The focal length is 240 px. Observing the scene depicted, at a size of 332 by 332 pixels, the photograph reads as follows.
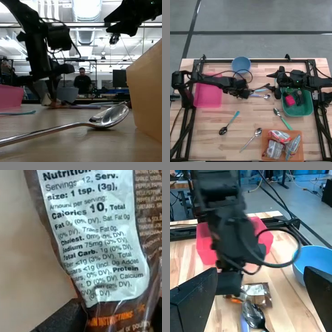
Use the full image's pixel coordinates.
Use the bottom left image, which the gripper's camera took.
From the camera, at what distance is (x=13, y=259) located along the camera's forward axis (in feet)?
0.374

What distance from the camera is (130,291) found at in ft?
0.283

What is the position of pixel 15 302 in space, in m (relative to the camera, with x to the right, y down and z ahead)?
(-0.031, 0.025, 0.116)

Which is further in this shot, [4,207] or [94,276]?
[4,207]

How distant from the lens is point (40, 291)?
0.384 feet

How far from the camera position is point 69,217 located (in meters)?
0.091

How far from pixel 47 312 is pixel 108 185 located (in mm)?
67

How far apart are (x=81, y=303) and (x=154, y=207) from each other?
46mm

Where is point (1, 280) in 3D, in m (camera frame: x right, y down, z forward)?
(-0.037, 0.014, 0.114)

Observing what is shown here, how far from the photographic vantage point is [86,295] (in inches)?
3.49

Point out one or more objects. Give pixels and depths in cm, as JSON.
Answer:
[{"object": "brown spice packet", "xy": [110, 226], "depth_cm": 8.9}]

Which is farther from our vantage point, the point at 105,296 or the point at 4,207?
the point at 4,207

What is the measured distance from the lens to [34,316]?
118 mm

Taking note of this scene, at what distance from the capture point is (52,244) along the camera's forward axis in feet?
0.317

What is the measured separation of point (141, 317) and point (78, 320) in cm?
2.3

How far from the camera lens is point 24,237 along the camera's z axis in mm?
114
